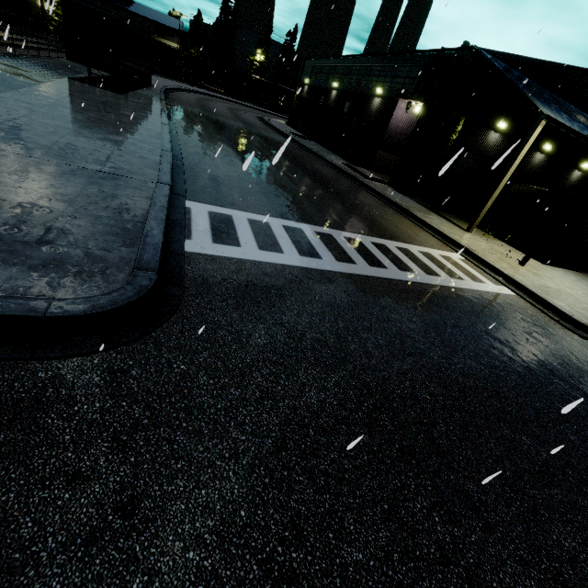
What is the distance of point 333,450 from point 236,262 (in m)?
3.99

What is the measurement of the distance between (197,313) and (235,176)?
8.56m

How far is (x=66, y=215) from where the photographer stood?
503 cm

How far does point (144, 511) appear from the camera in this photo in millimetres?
2332

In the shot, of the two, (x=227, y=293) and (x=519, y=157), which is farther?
(x=519, y=157)

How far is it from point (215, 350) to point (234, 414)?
972 mm

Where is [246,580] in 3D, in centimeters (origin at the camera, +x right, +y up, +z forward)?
(-35, -213, 218)

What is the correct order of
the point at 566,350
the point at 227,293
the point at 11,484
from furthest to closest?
the point at 566,350 → the point at 227,293 → the point at 11,484

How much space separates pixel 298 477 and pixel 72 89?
65.7 ft

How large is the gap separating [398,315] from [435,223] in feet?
33.7

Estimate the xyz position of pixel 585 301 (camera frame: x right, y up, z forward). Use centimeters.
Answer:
(1079, -29, 1088)

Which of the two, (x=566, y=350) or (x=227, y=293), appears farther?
(x=566, y=350)

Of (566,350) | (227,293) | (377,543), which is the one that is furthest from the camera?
(566,350)

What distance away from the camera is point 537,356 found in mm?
6621

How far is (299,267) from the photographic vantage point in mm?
6680

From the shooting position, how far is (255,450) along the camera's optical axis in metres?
2.99

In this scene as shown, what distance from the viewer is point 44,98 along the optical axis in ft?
37.1

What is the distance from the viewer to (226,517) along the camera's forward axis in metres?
2.46

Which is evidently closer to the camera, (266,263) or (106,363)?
(106,363)

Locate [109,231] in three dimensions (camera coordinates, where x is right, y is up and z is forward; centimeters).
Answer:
(-314, 106, 501)

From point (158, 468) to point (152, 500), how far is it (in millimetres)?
251

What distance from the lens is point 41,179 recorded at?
19.1 ft

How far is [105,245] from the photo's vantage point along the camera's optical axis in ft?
15.2
